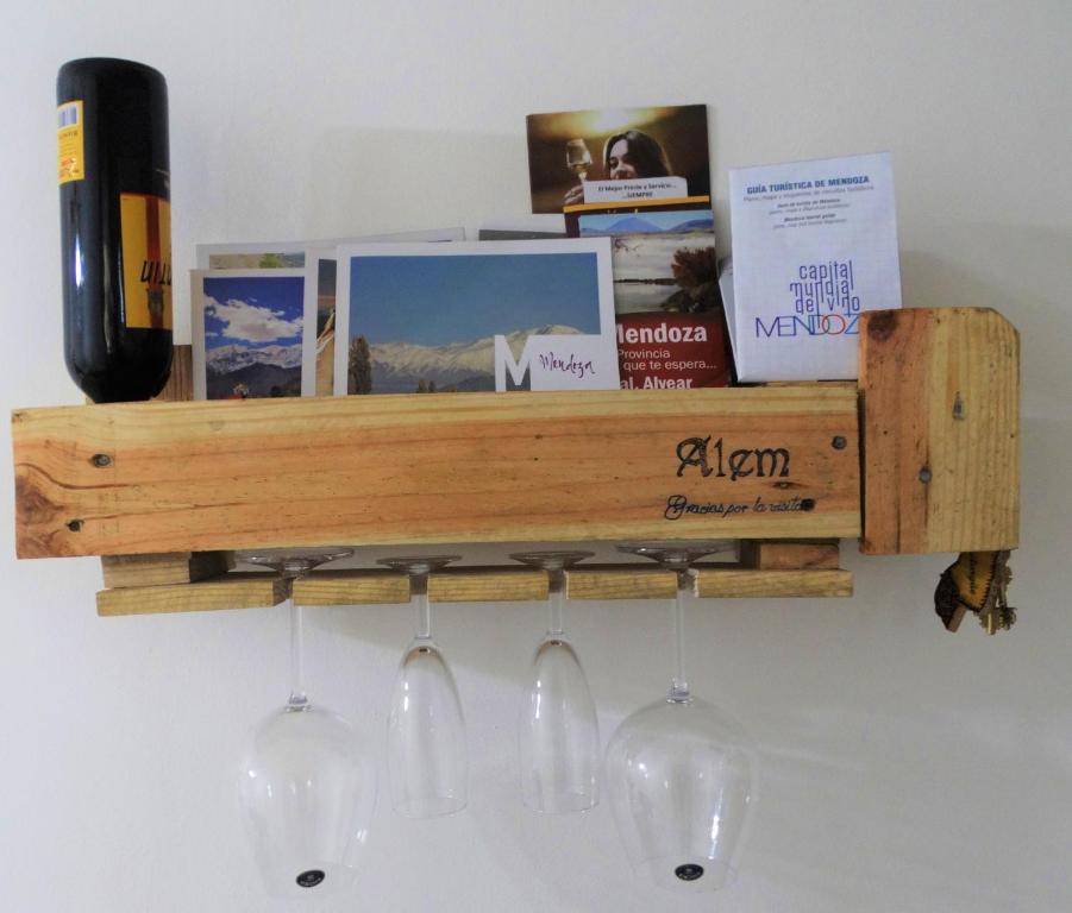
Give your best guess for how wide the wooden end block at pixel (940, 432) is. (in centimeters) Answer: 10.0 centimeters.
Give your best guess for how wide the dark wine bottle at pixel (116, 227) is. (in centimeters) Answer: 6.9 centimeters.
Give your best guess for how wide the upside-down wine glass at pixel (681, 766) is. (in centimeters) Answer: 9.3 centimeters.
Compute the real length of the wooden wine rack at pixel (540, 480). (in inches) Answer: 24.6 inches.
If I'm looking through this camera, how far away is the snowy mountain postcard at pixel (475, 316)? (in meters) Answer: 1.117 meters.
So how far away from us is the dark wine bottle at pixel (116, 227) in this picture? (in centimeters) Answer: 103.4 centimeters.
